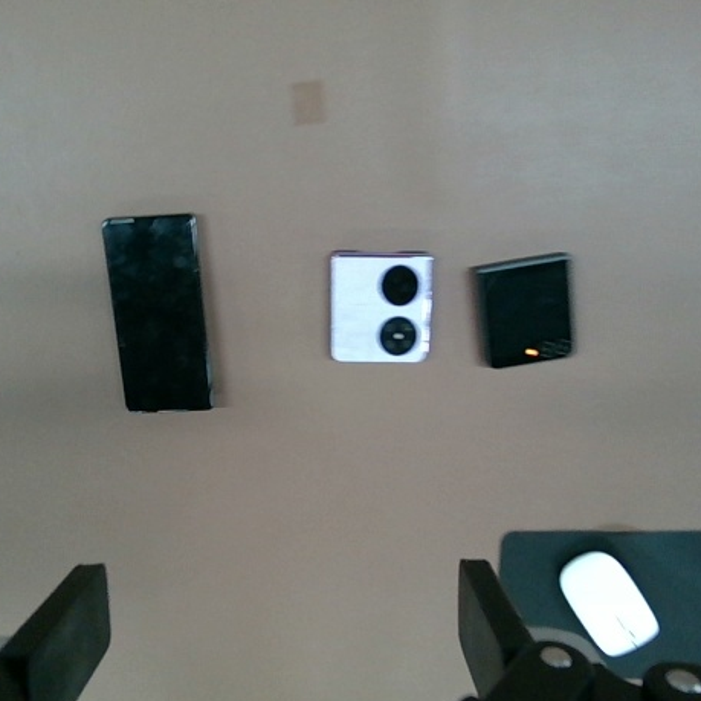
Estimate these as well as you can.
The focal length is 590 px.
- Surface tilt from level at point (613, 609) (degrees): 2
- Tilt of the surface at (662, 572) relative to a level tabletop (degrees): 1
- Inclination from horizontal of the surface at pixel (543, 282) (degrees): 0
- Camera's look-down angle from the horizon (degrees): 75
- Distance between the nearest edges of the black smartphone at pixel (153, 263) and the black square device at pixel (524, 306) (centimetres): 20.9
